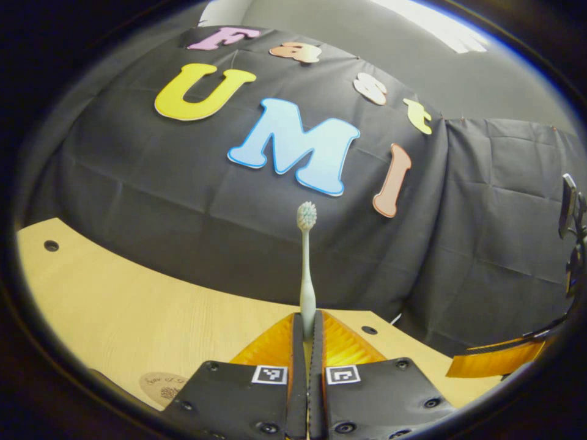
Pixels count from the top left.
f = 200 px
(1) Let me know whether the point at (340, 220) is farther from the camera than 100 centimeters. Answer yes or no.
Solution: No.
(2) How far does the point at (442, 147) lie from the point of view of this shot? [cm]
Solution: Approx. 81.7 centimeters.
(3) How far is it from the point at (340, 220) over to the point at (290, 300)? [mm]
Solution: Approx. 394 millimeters.
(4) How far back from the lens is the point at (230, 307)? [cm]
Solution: Approx. 44.6 centimeters.
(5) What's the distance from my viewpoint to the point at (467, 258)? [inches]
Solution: Approx. 24.6 inches.
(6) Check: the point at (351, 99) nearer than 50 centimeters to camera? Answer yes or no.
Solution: No.
